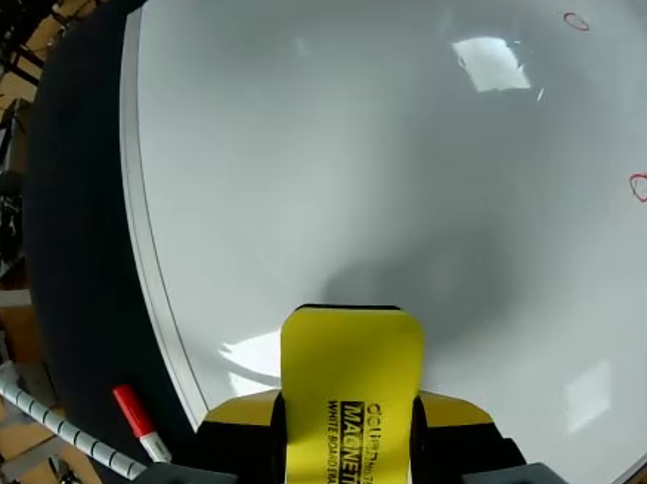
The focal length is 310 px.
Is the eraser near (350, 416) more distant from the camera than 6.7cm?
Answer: Yes.
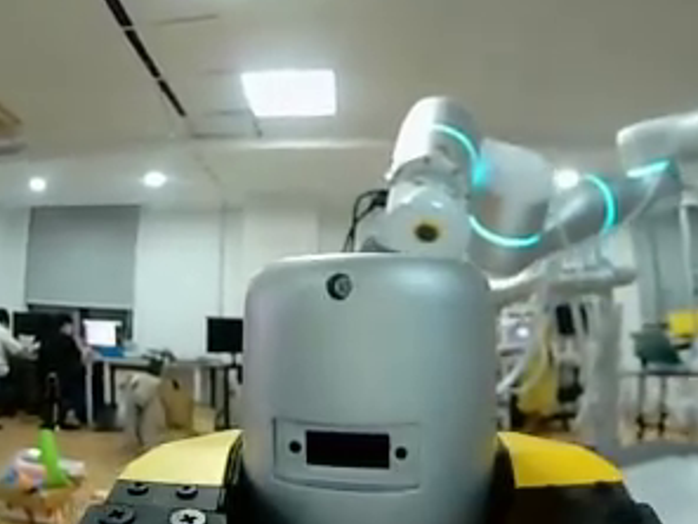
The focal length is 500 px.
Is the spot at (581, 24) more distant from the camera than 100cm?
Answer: Yes.
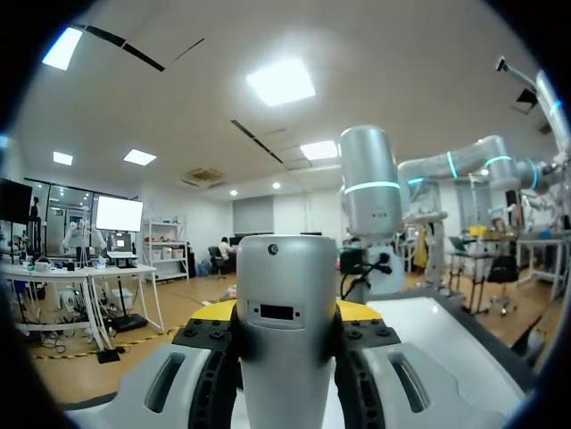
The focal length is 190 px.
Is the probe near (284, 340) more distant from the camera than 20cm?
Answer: No.
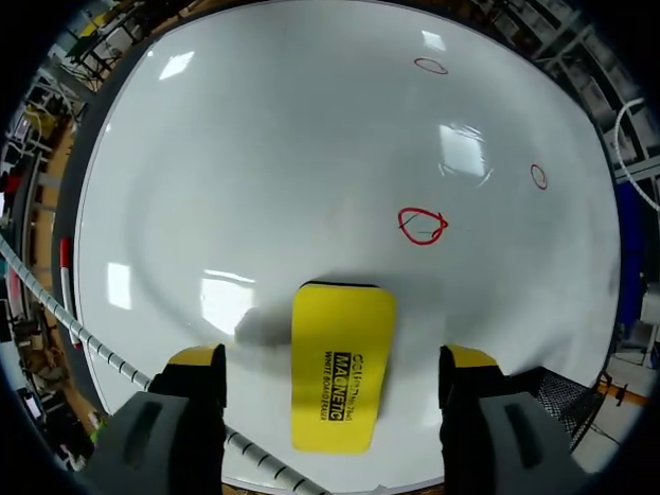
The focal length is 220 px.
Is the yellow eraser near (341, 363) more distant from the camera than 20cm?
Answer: No.
